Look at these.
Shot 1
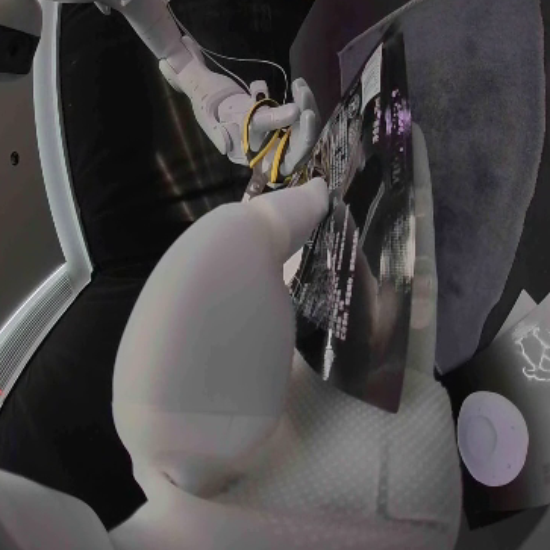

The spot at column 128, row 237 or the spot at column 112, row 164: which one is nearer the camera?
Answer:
the spot at column 112, row 164
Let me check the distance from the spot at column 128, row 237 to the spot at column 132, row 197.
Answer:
approx. 0.269 meters
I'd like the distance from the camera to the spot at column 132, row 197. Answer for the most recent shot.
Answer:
approx. 1.152 meters
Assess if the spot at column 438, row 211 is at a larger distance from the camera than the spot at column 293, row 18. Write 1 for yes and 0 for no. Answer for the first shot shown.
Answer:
0
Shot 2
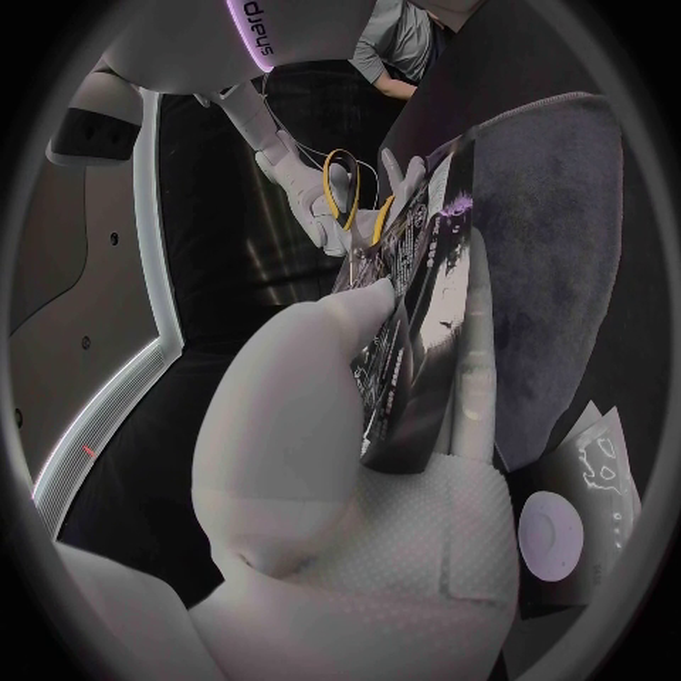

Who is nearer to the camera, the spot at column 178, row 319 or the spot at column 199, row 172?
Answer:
the spot at column 199, row 172
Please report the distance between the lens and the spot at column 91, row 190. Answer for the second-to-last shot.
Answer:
approx. 1.045 meters
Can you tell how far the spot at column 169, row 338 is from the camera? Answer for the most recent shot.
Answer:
approx. 1.242 meters
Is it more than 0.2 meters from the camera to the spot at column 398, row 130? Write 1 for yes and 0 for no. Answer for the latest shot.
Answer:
1
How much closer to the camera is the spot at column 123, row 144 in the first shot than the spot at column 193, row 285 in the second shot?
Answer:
0.258 meters
